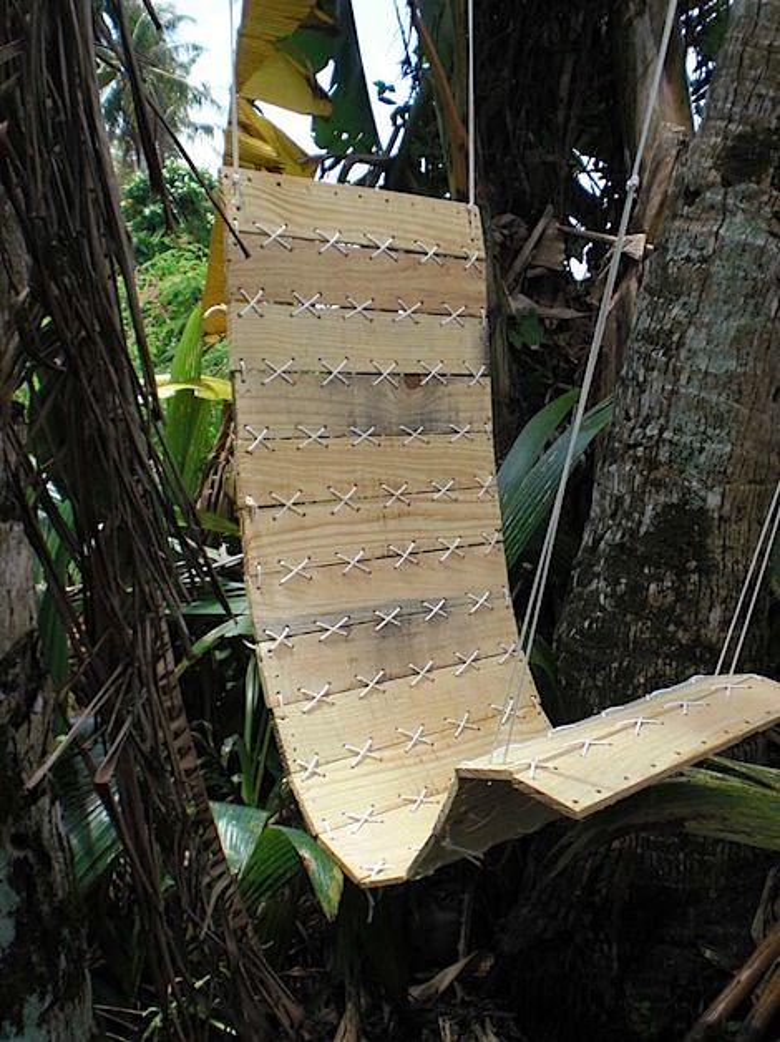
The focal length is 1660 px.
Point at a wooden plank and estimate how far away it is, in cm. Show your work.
Location: (364, 468)
Edges: (241, 475), (493, 465)
Apparent size = sqrt((493 - 241)^2 + (475 - 465)^2) = 252 px
Actual size: about 47.3 cm
Depth = focal length * actual size / apparent size = 1660 * 47.3 / 252 = 311.6 cm
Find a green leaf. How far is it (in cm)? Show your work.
Location: (190, 405)
Edges: (190, 493), (195, 307)
Apparent size = sqrt((195 - 190)^2 + (493 - 307)^2) = 186 px
Actual size: about 44.9 cm
Depth = focal length * actual size / apparent size = 1660 * 44.9 / 186 = 400.7 cm
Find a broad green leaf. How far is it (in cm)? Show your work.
Location: (543, 485)
Edges: (507, 559), (603, 402)
Apparent size = sqrt((603 - 507)^2 + (559 - 402)^2) = 184 px
Actual size: about 38.4 cm
Depth = focal length * actual size / apparent size = 1660 * 38.4 / 184 = 346.4 cm
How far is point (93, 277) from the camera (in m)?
2.238
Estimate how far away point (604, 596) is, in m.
3.121
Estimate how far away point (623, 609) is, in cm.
309.6
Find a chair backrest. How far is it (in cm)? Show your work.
Location: (367, 506)
Edges: (347, 188), (397, 875)
Apparent size = sqrt((397 - 347)^2 + (875 - 188)^2) = 689 px
Actual size: about 127.3 cm
Depth = focal length * actual size / apparent size = 1660 * 127.3 / 689 = 306.7 cm
